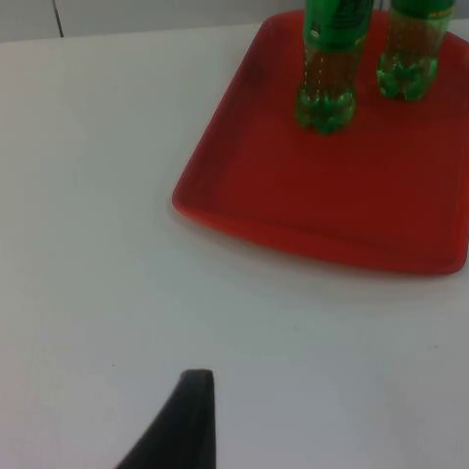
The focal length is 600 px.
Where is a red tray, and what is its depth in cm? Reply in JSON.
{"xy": [374, 194], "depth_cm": 55.2}
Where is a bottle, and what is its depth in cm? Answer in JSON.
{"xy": [419, 21], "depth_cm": 57.7}
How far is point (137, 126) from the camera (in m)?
0.619
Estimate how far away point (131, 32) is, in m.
0.728
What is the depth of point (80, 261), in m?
0.505
